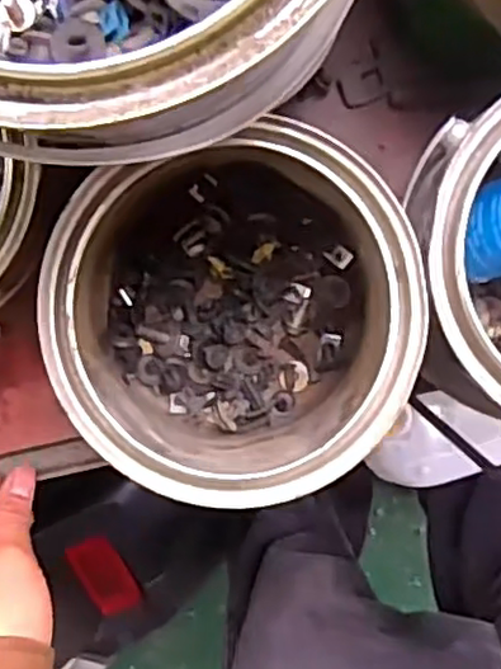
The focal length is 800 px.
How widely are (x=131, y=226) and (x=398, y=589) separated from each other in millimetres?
973

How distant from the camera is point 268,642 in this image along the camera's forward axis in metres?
0.640

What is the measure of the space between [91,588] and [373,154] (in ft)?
2.129

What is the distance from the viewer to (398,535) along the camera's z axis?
1.285 meters

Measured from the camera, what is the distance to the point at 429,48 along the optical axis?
18.16 inches

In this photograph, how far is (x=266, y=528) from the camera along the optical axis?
888 mm

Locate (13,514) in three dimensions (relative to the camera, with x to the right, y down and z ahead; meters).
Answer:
(-0.141, 0.107, 0.467)

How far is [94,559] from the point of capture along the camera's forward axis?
2.983ft

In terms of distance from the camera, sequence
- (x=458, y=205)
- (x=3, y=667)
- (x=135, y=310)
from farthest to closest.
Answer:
(x=135, y=310) → (x=3, y=667) → (x=458, y=205)

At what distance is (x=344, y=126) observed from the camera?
0.481 metres

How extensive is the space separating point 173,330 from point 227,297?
3.8cm

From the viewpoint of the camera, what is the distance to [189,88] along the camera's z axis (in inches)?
6.91

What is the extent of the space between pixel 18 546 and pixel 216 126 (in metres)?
0.283

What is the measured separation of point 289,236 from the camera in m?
0.472

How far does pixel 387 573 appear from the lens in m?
1.284

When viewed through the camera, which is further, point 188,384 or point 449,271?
point 188,384

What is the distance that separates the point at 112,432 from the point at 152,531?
62.6cm

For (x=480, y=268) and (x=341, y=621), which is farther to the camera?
(x=341, y=621)

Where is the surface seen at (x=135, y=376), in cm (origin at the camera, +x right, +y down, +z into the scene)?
(-7.0, 2.5, 47.5)

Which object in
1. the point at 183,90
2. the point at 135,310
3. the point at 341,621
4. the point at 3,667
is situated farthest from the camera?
the point at 341,621

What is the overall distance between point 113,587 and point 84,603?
0.129ft

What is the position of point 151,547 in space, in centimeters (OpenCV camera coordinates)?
(-11.7, 24.9, 93.7)

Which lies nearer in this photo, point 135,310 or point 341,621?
point 135,310
